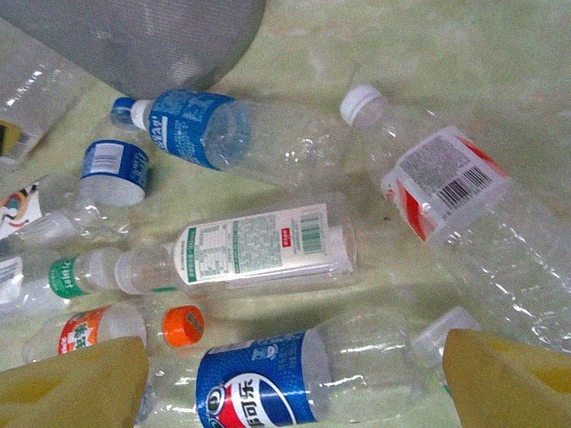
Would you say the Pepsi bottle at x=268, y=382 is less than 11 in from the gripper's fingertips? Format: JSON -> {"estimate": true}
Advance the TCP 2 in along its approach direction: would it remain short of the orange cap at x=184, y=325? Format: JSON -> {"estimate": true}
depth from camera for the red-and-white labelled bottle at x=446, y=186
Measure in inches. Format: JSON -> {"estimate_in": 7.7}
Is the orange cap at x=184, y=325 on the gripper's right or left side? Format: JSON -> {"estimate": "left"}
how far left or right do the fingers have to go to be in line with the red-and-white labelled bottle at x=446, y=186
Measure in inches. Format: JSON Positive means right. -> {"right_in": 3.5}
